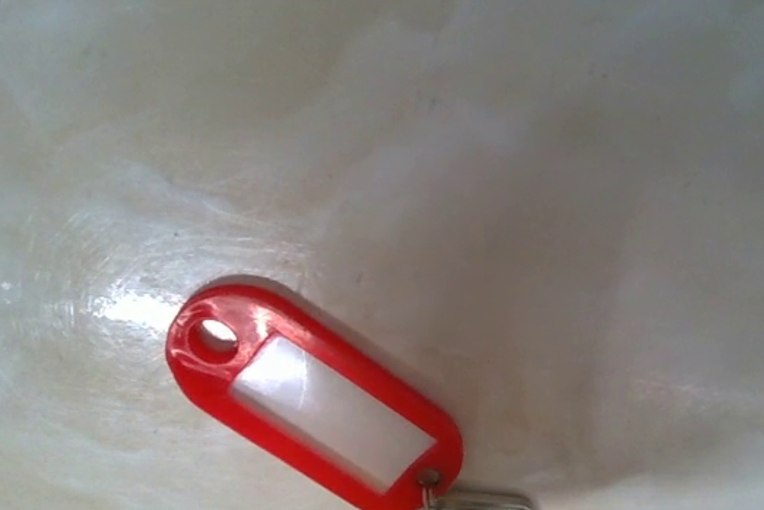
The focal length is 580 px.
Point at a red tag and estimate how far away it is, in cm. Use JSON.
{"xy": [250, 357], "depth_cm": 8.3}
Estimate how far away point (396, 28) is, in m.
0.06
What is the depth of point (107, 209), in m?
0.07
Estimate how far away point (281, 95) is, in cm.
6.5
